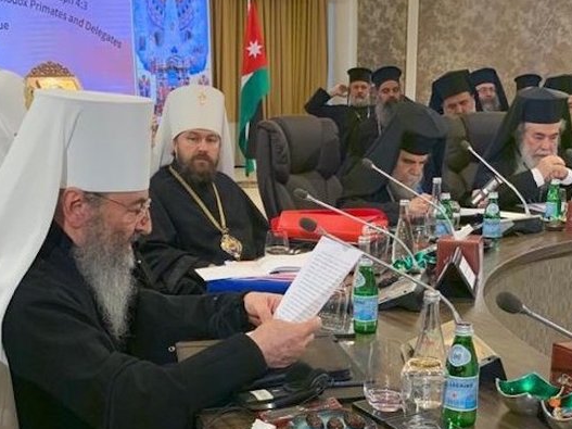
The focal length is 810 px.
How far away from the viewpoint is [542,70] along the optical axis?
6694mm

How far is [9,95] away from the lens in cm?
373

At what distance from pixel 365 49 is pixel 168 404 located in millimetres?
6393

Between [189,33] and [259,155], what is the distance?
3.21 meters

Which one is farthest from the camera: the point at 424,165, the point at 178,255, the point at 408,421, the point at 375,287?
the point at 424,165

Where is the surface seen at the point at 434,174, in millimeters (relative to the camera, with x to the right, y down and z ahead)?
(716, -194, 3879)

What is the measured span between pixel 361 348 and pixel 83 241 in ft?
2.19

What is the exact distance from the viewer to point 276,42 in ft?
23.7

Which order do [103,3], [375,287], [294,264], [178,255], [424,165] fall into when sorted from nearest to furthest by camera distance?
[375,287], [294,264], [178,255], [424,165], [103,3]

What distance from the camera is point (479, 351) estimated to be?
1.64 m

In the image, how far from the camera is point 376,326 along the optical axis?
1991mm

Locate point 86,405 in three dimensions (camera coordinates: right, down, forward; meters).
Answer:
(-0.38, 0.36, 1.56)

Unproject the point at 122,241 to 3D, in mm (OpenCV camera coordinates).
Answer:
(-362, 60, 1814)

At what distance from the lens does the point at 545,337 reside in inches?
113

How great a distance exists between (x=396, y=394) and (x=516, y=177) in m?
2.52

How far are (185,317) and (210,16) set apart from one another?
17.1ft

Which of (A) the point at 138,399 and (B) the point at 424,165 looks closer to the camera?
(A) the point at 138,399

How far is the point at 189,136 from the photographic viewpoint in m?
3.36

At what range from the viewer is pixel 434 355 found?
5.49 feet

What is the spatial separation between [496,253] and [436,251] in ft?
1.83

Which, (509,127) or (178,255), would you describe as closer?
(178,255)

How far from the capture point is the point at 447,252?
2314mm
